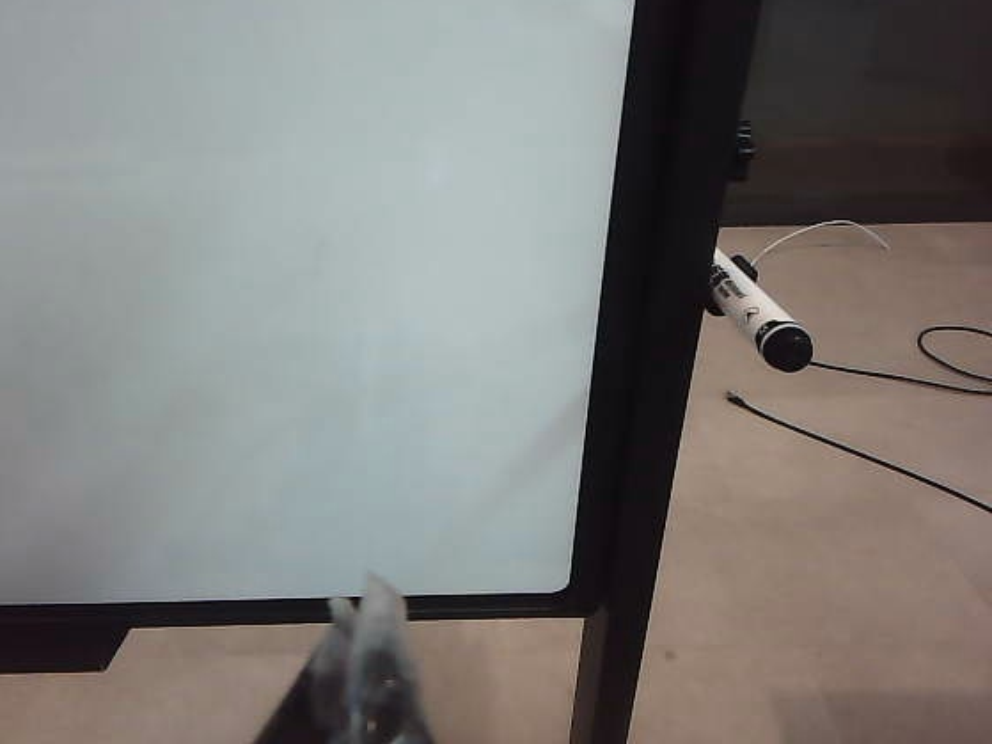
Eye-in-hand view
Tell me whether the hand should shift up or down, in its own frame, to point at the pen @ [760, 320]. down
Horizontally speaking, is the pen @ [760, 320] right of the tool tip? yes
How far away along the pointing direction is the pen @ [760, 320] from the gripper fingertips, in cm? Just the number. 16.5
